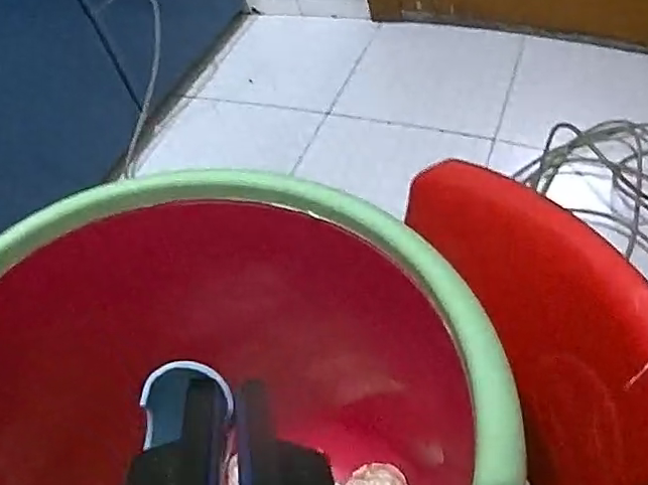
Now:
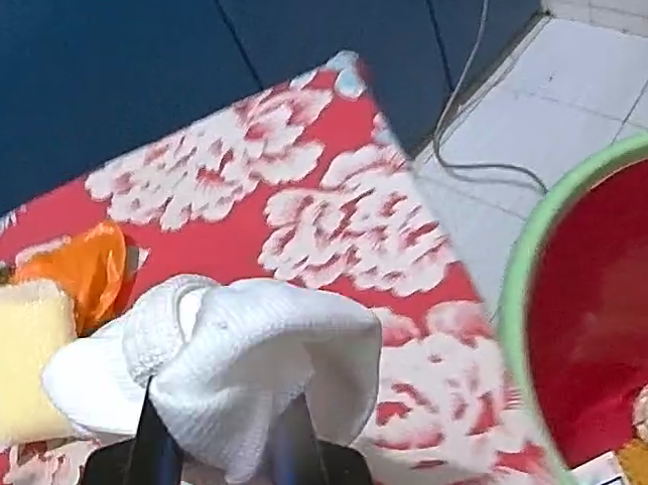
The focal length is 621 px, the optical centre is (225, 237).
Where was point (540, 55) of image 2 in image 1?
[243, 58]
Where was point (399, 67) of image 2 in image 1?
[76, 103]
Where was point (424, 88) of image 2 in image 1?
[108, 117]
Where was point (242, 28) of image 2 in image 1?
out of view
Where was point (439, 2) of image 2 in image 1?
[111, 27]
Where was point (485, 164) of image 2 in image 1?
hidden
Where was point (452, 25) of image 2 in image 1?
[132, 47]
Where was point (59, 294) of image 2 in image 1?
out of view
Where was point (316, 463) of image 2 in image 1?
on the gripper
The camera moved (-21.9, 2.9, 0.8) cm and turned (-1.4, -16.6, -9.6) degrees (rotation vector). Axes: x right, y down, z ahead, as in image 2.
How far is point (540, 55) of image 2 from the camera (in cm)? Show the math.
Same point in image 1: (243, 58)
Lens distortion: too large to triangulate
Estimated depth ≈ 115.6 cm
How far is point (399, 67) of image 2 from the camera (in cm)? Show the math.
Same point in image 1: (76, 103)
Lens distortion: too large to triangulate
Estimated depth ≈ 100.0 cm
